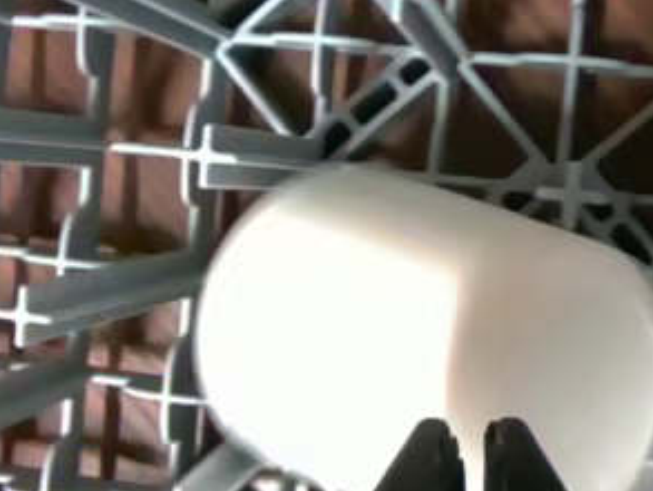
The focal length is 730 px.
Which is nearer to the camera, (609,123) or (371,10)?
(609,123)

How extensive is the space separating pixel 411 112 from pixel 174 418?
0.12m

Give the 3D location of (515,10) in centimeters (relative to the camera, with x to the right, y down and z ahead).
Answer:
(5.9, -7.3, 21.6)

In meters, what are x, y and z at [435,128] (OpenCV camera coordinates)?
(0.034, -0.036, 0.220)

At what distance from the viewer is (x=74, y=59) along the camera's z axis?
264 millimetres

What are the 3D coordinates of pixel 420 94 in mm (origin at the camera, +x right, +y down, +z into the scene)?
(29, -46, 219)

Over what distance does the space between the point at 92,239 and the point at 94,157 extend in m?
0.03

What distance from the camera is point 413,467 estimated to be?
8.0cm

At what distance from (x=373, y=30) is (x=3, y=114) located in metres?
0.11

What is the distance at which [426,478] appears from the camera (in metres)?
0.08

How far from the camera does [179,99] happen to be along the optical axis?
251 millimetres

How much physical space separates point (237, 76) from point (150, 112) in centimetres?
3.7

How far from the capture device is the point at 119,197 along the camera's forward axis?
260 millimetres

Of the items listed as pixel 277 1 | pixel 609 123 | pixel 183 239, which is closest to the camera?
pixel 609 123

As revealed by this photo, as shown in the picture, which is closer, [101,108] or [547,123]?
[547,123]

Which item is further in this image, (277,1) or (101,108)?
(101,108)

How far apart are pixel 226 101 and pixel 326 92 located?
0.03 m

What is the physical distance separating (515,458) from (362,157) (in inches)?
6.25

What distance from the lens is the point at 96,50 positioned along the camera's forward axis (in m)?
0.25

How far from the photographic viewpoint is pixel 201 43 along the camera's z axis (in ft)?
0.75

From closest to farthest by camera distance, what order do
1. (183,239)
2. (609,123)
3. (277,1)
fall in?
(609,123) → (277,1) → (183,239)

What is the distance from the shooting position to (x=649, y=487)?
0.21 metres

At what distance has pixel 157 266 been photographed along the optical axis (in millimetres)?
215
